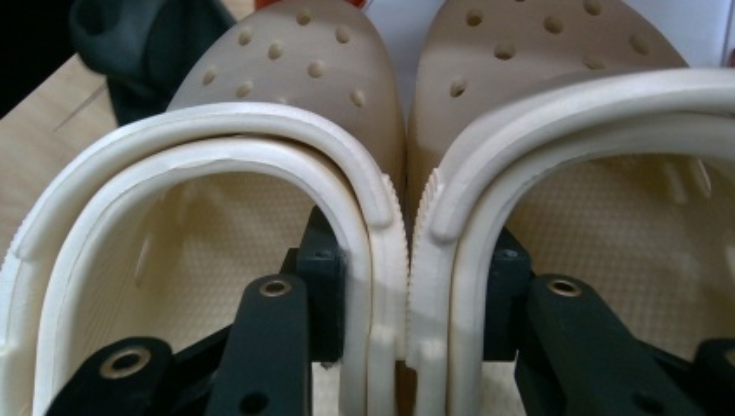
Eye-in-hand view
> Is the surface at x=545, y=162 less than 4 inches from the camera?
yes
> Is the surface at x=378, y=328 less than 2 inches from the camera?
no
> Is the surface at x=323, y=257 less than 7 inches from the camera?
yes
> Is the surface at x=543, y=260 less than 2 inches from the camera?
no
> Is the surface at x=673, y=397 less than 1.1 inches from the camera?
no
